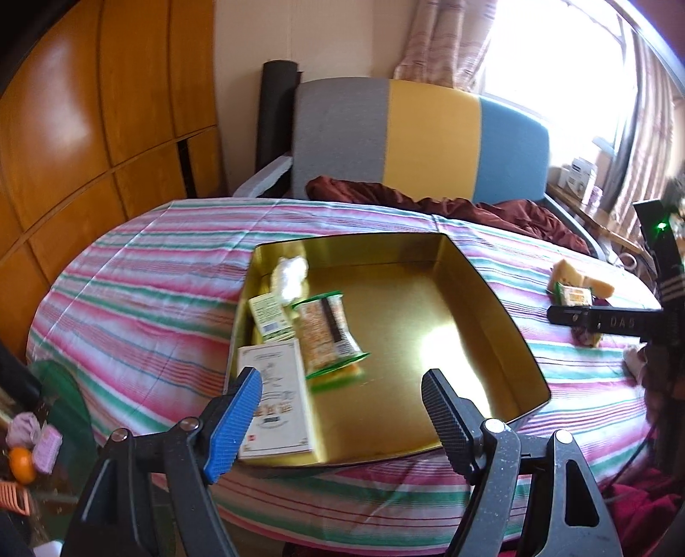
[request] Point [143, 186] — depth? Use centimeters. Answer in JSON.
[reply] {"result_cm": 70.6}
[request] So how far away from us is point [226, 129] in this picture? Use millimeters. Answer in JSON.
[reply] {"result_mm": 1117}
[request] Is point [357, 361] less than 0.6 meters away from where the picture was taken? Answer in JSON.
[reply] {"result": true}
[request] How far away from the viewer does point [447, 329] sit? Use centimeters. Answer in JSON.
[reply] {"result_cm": 29.8}
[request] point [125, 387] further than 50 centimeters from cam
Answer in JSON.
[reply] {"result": false}
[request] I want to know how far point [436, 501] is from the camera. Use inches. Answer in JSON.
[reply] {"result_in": 6.2}
